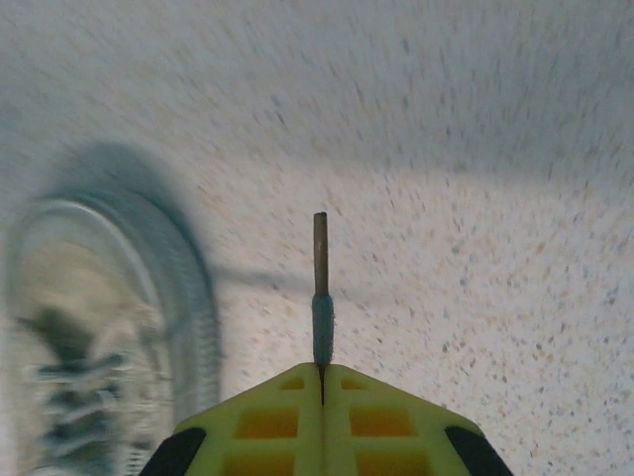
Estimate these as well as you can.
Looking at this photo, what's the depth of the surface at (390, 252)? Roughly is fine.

8 in

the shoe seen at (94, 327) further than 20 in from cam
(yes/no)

no

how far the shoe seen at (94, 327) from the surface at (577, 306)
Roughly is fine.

10 in

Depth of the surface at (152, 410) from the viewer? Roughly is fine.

7 in

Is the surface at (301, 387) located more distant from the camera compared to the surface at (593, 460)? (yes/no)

no

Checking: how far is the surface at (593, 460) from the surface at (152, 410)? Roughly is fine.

9 in

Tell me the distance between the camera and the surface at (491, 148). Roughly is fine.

8 in

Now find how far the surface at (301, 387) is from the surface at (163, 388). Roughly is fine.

5 in

